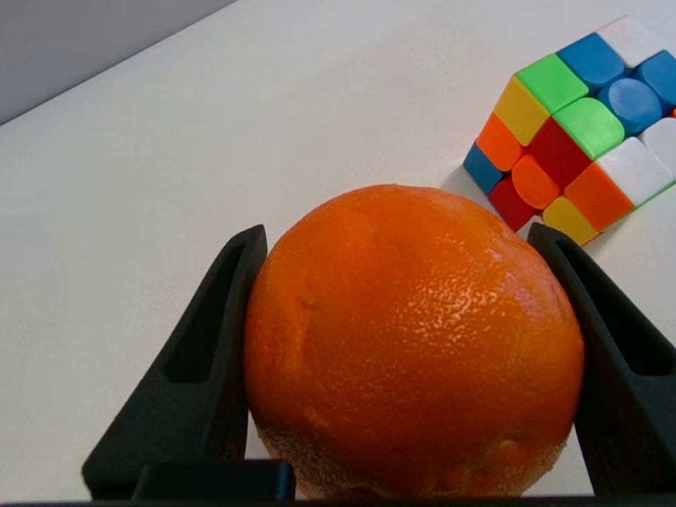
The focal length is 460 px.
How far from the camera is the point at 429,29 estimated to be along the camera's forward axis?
221 millimetres

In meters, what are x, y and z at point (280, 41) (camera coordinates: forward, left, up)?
(0.215, 0.026, 0.099)

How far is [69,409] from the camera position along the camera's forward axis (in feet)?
0.508

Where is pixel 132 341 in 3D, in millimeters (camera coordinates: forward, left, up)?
(164, 72, -31)

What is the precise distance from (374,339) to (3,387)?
5.84 inches

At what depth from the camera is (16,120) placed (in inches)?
7.62

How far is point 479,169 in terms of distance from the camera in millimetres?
183

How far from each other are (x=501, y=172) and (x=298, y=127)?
87 millimetres

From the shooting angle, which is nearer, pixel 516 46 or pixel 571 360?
pixel 571 360

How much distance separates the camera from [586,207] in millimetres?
142

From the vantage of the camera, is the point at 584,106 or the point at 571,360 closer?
the point at 571,360

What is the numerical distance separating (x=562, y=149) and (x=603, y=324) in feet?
0.255

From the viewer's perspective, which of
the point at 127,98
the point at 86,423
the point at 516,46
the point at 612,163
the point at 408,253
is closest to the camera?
the point at 408,253

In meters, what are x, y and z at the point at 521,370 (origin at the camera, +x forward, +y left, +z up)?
(0.069, -0.029, -0.018)

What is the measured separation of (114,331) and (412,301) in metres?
0.132

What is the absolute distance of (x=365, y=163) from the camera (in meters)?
0.193

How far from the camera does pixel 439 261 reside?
0.074m

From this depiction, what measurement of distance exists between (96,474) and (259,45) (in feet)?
0.642

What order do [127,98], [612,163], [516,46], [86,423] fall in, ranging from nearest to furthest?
[612,163] → [86,423] → [127,98] → [516,46]

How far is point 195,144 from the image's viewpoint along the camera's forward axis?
19.3cm

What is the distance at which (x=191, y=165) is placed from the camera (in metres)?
0.189

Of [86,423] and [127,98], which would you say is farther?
[127,98]
